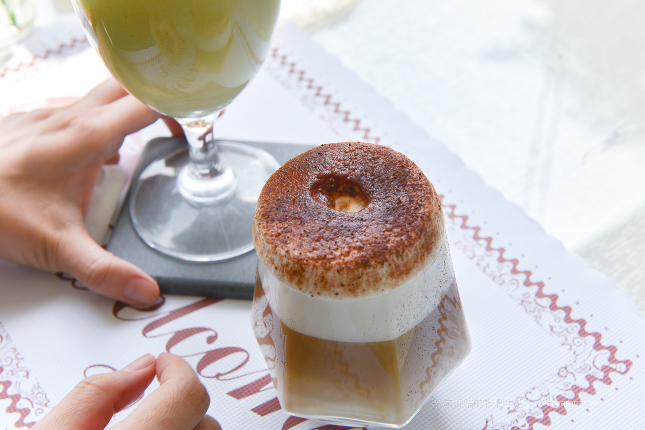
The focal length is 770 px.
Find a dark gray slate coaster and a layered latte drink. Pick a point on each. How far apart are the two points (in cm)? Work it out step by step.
Dark gray slate coaster: pixel (190, 271), depth ≈ 34.7 cm
Layered latte drink: pixel (355, 287), depth ≈ 24.8 cm
Gap across the image ≈ 7.0 cm
Depth gap = 34.7 - 24.8 = 9.9 cm
Distance = √(gap across the image² + depth gap²) = √(7.0² + 9.9²) = 12.1 cm
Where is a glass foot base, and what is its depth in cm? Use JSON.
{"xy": [197, 216], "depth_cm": 38.1}
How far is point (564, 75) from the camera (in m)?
0.46
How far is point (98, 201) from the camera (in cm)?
37.8
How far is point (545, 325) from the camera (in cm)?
32.5
